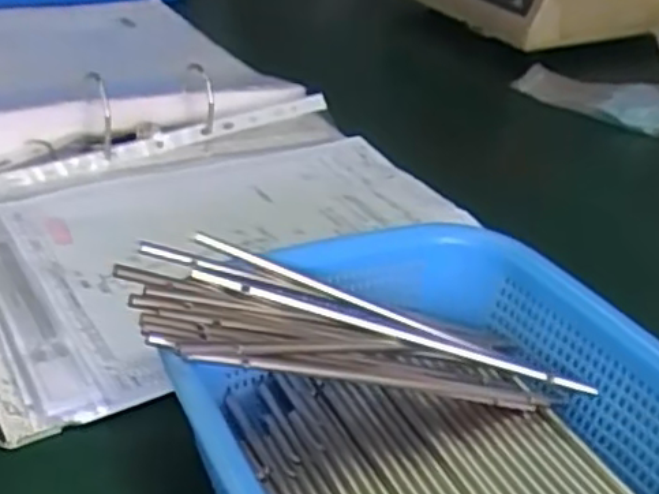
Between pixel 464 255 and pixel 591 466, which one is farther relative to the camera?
pixel 464 255

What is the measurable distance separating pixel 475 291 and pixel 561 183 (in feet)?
1.579

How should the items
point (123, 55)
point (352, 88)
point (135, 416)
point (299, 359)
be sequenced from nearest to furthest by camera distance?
1. point (299, 359)
2. point (135, 416)
3. point (123, 55)
4. point (352, 88)

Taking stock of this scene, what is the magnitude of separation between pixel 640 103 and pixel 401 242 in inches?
17.91

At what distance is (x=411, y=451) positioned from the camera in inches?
15.03

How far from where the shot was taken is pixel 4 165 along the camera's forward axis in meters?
0.532

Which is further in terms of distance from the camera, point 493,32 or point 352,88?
point 352,88

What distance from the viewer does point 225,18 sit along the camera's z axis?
45.76 inches

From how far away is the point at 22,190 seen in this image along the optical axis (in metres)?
0.519

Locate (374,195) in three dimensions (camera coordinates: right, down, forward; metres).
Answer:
(0.033, -0.039, 0.599)

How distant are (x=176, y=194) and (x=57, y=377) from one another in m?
0.191

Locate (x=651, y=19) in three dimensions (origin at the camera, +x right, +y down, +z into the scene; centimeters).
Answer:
(38.1, -26.9, 94.2)

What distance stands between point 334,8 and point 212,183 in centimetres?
58.6

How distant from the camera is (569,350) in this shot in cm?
40.6

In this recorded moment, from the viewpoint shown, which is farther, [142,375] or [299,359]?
[142,375]

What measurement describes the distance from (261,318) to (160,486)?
0.085m

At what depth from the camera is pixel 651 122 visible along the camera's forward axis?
2.511 feet

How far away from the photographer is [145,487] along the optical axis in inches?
14.04

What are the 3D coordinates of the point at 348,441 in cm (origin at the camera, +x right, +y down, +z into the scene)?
(0.9, 9.0, 37.9)

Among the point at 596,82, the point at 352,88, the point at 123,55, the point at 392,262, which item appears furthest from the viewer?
the point at 352,88

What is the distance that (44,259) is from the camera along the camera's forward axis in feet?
1.537

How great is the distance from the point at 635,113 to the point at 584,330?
0.442 meters

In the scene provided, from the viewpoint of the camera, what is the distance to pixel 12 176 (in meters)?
0.525
